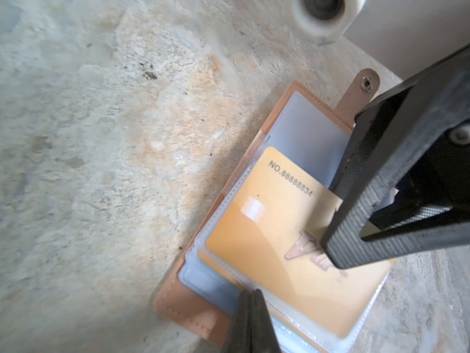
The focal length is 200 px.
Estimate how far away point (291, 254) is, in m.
0.093
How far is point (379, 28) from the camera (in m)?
0.097
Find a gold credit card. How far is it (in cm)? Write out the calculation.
Position in the image: (266, 234)
Edge pixels: (236, 195), (376, 290)
Apparent span = sqrt((376 - 236)**2 + (290 - 195)**2) = 169 px
Physical span ~ 8.2 cm
Distance = focal length * physical span / apparent span = 200 * 8.2 / 169 = 9.7 cm
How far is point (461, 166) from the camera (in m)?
0.077
